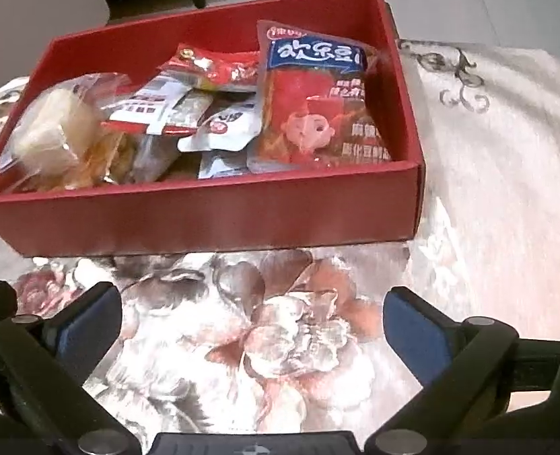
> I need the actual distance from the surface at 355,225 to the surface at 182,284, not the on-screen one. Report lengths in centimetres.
11.3 centimetres
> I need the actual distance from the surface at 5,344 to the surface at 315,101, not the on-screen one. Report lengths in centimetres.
23.3 centimetres
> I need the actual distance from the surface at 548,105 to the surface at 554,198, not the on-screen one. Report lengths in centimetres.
9.0 centimetres
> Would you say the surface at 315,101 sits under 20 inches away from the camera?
Yes
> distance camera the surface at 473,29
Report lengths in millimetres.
803 millimetres
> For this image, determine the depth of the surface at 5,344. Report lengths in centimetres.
8.0 centimetres
